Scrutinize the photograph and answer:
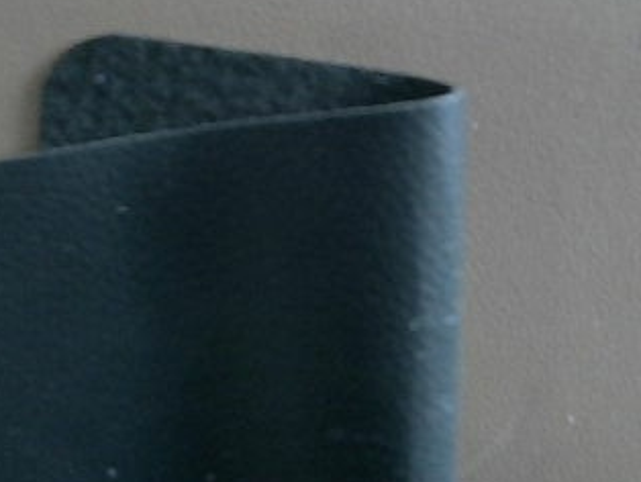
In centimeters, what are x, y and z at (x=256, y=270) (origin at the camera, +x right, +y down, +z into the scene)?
(-0.9, 0.4, 13.6)

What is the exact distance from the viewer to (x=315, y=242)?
0.439 feet

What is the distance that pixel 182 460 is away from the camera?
145 mm

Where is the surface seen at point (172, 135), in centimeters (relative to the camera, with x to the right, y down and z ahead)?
(-2.1, -1.5, 13.3)

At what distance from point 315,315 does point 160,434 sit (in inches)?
1.21

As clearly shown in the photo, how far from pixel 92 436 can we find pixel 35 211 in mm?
36

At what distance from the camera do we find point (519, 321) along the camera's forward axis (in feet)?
0.474

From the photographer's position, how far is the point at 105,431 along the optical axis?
5.67 inches

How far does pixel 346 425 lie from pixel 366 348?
12mm

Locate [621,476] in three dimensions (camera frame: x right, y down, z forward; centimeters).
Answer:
(4.7, 3.7, 15.2)

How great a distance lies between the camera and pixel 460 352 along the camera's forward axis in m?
0.144

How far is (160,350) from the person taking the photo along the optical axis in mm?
141

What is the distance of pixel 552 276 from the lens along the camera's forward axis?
143 millimetres

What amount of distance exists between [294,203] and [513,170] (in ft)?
0.106

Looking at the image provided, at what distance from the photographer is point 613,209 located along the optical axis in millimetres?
140

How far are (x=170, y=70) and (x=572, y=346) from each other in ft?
0.239

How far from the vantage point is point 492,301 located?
0.470 ft
